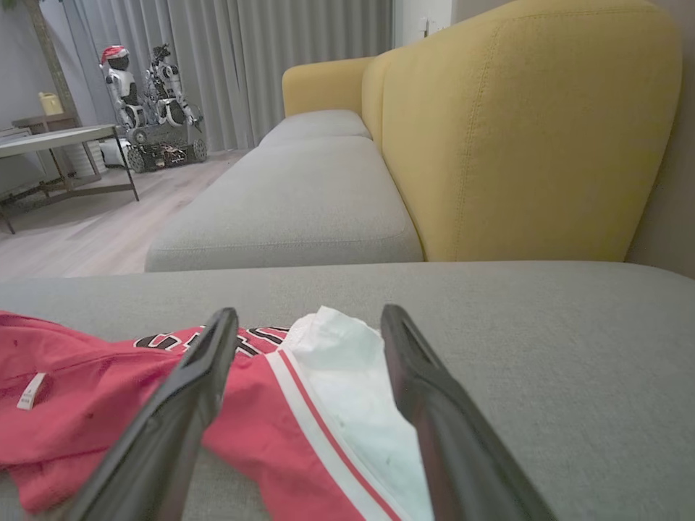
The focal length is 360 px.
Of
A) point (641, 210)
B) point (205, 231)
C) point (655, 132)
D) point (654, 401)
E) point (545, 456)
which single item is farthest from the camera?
point (205, 231)

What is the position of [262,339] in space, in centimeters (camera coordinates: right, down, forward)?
(-6.7, 6.2, 27.1)

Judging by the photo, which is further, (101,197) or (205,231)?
(101,197)

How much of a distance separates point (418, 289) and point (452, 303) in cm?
4.5

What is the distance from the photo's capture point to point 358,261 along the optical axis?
67.0cm

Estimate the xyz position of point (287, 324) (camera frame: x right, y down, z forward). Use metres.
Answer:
(-0.060, 0.064, 0.349)

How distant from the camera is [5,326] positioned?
10.63 inches

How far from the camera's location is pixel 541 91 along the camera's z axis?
0.514m

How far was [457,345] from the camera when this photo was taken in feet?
1.059

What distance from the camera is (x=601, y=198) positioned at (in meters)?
0.578

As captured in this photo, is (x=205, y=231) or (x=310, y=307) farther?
(x=205, y=231)

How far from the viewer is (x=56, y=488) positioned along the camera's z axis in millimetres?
192

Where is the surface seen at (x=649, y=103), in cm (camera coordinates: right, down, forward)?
(39.9, -20.9, 52.0)

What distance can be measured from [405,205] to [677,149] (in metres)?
0.453

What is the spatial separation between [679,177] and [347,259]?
49.8 cm

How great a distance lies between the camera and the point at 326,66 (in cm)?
275.5

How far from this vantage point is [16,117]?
256.6 cm

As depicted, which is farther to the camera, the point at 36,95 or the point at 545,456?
the point at 36,95

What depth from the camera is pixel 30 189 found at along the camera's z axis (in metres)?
2.445

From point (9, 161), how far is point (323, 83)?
2.226 metres

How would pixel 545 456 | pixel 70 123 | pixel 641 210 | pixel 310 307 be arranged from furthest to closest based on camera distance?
pixel 70 123, pixel 641 210, pixel 310 307, pixel 545 456

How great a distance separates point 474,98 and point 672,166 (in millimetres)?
305

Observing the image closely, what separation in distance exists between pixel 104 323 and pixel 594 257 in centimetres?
72.8
